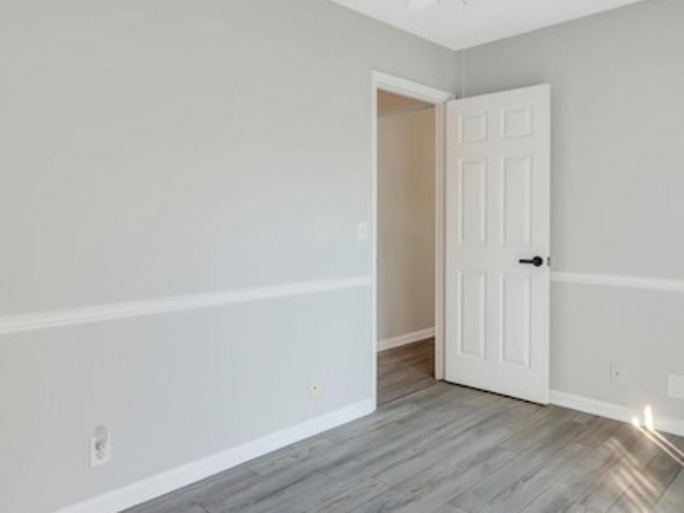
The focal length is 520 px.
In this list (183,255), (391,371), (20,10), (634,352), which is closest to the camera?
(20,10)

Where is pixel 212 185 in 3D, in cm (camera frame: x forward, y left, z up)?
(255, 62, 35)

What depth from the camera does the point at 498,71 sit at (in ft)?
12.0

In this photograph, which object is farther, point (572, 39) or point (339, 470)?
point (572, 39)

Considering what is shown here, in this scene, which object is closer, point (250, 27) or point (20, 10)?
point (20, 10)

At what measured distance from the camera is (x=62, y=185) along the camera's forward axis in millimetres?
2107

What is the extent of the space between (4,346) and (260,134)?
4.80ft

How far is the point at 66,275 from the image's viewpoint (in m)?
2.13

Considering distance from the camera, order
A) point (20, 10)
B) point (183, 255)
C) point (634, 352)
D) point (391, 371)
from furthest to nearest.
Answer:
1. point (391, 371)
2. point (634, 352)
3. point (183, 255)
4. point (20, 10)

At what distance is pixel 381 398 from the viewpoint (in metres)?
3.64

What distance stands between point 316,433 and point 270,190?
56.3 inches

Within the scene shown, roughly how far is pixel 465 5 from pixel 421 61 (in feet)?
2.00

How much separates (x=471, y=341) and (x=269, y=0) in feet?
8.52

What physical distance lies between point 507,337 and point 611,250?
0.91 m

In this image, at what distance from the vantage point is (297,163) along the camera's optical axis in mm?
2909

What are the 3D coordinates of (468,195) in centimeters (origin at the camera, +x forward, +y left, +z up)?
(369, -92, 45)

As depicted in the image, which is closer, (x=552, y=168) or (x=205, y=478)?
(x=205, y=478)

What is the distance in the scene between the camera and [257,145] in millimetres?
2715

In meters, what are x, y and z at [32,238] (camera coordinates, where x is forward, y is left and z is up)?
(2.05, 1.17, 0.07)

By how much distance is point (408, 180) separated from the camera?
5.24 m

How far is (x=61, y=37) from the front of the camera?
208 centimetres

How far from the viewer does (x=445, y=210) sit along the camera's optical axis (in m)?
3.89

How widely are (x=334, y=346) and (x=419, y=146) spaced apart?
115 inches
